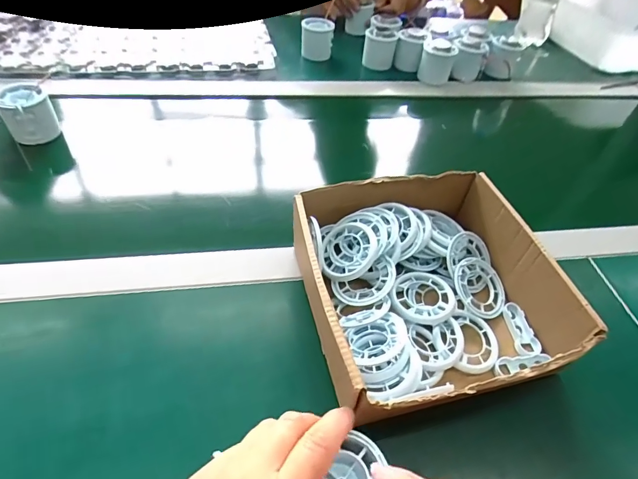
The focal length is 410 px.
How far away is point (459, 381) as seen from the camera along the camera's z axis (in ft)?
1.10

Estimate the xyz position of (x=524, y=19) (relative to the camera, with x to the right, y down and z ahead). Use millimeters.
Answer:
(411, -440, 815)

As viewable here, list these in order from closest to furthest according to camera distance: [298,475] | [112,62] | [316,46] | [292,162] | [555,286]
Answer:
[298,475] → [555,286] → [112,62] → [316,46] → [292,162]

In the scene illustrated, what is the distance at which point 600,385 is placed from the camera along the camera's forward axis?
0.39 meters

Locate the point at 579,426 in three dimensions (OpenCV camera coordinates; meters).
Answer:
(0.267, 0.192, 0.417)

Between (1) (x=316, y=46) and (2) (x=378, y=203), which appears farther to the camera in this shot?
(1) (x=316, y=46)

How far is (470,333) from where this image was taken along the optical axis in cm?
36.2

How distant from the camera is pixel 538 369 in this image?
27.6 cm

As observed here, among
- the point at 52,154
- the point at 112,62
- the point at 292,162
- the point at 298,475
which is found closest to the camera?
the point at 298,475

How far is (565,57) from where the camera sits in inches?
31.45

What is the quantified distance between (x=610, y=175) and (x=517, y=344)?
2.534 feet

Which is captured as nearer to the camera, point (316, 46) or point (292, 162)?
point (316, 46)

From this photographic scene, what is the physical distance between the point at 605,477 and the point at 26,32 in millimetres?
962

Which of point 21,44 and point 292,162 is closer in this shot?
point 21,44

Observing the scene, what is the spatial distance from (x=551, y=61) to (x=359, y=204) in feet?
2.23

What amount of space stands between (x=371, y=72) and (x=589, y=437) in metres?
0.60

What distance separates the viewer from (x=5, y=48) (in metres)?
0.60

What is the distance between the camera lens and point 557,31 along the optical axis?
31.04 inches

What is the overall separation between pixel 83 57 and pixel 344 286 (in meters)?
0.55

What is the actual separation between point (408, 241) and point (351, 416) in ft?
0.58

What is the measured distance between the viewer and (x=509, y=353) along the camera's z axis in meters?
0.36

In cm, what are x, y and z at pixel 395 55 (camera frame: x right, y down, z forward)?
(12.9, -31.2, 69.1)

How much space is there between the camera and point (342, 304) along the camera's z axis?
35.7cm
